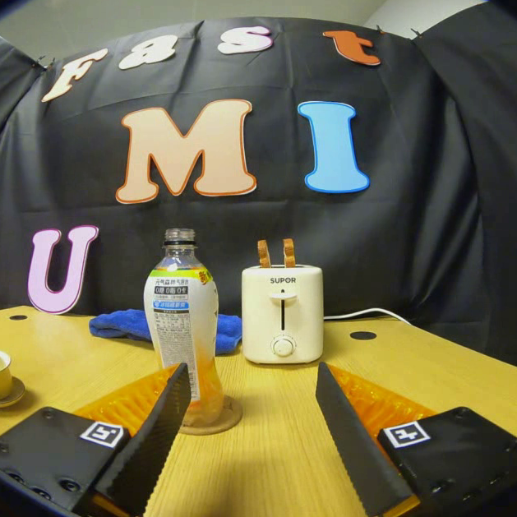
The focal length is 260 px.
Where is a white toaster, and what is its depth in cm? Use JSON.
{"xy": [282, 291], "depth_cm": 39.3}
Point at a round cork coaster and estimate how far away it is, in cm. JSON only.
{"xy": [228, 420], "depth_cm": 23.5}
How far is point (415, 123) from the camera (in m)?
0.626
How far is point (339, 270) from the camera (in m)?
0.648
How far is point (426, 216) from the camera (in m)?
0.630
